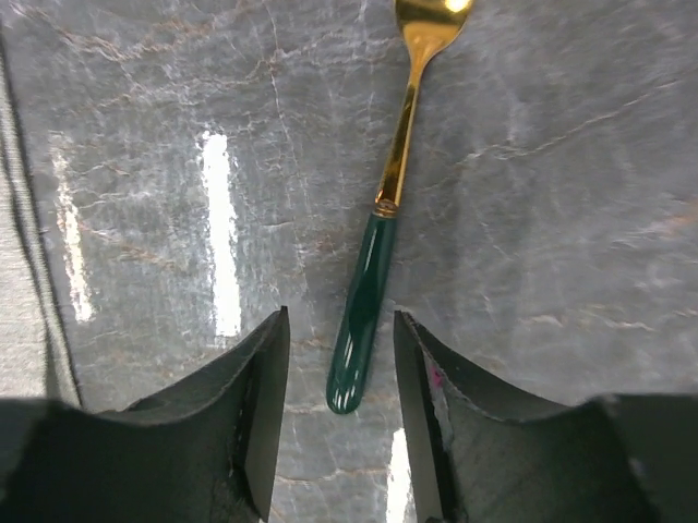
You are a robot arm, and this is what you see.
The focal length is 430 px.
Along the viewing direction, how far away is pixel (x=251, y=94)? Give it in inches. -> 5.6
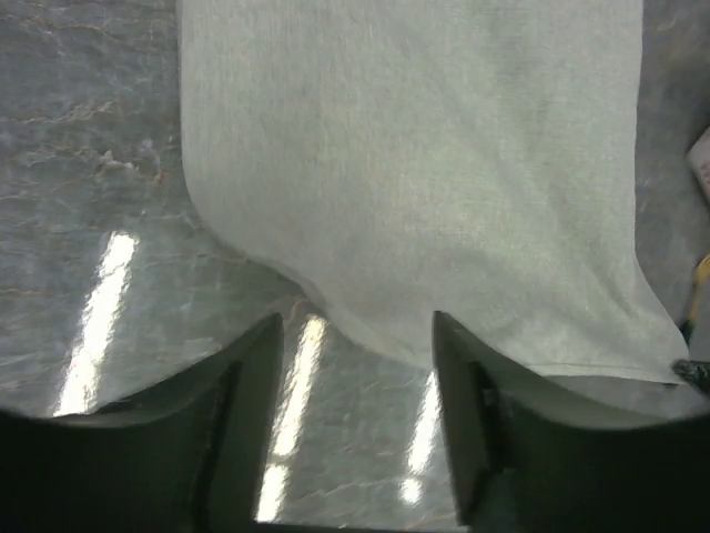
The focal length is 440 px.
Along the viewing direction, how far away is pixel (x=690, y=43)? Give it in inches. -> 20.3
